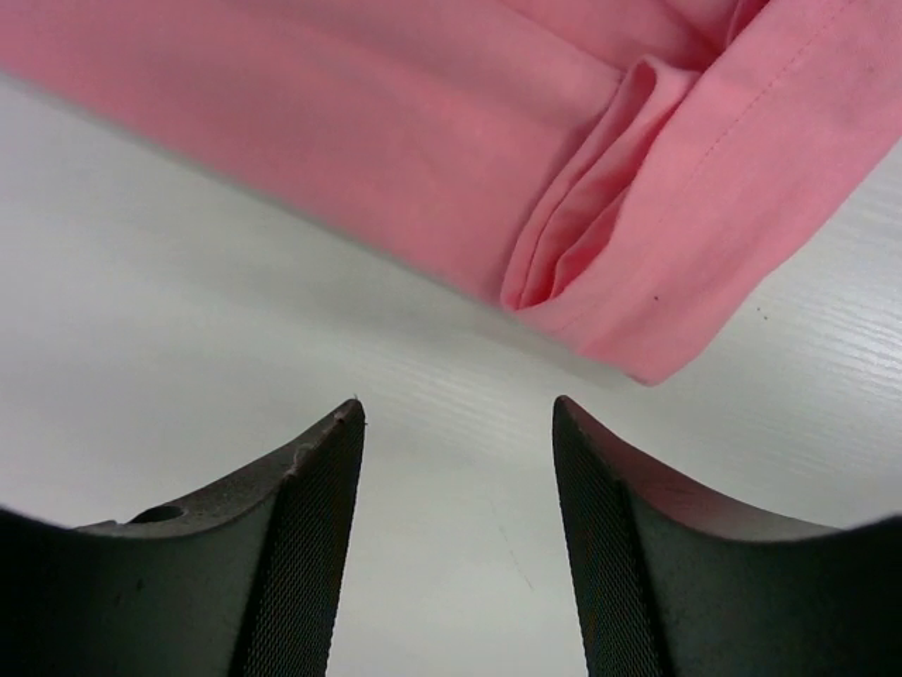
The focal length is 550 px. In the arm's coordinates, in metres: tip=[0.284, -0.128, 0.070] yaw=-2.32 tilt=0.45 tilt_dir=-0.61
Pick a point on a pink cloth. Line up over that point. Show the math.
Pink cloth: pixel (602, 165)
Going straight down, the gripper lands at: (465, 320)
Offset right in the picture ≈ 0.042 m
Offset up in the picture ≈ 0.057 m
Picture right, in the arm's axes = (cos(yaw), sin(yaw)) = (cos(-2.32), sin(-2.32)) = (-0.681, -0.732)
Picture up, in the arm's axes = (-sin(yaw), cos(yaw)) = (0.732, -0.681)
Move = offset right × picture right + offset up × picture up = 0.042 × (-0.681, -0.732) + 0.057 × (0.732, -0.681) = (0.013, -0.070) m
Target = tip + move = (0.284, -0.128) + (0.013, -0.070) = (0.297, -0.198) m
Distance to move = √(0.013² + (-0.070)²) = 0.071 m
Lined up to begin with (within 0.02 m)? 0.071 ≥ 0.02, so no
